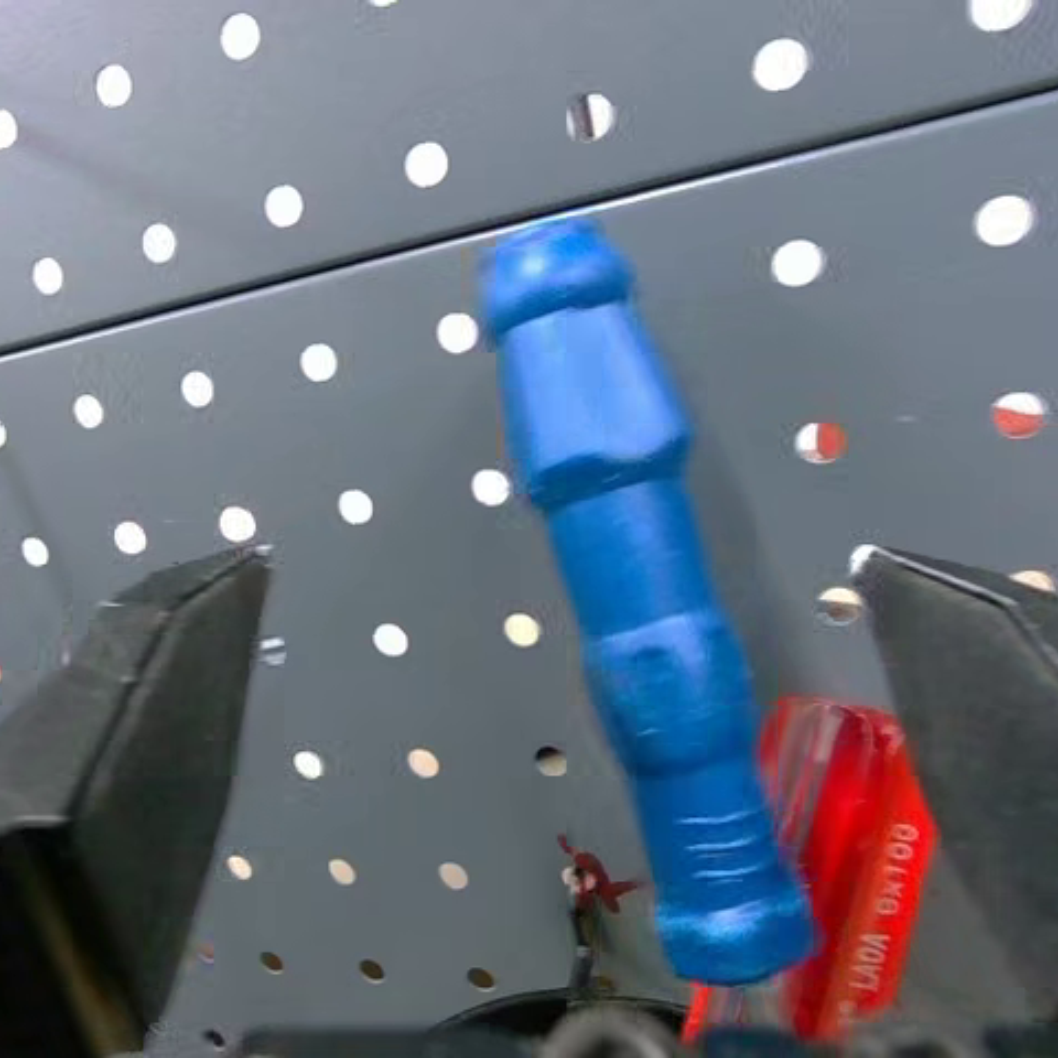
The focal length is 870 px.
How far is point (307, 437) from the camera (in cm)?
16.4
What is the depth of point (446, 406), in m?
0.15
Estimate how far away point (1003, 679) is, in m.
0.08
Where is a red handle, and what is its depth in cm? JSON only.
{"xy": [838, 862], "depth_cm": 12.1}
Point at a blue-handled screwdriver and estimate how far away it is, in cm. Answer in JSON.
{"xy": [640, 596], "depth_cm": 10.9}
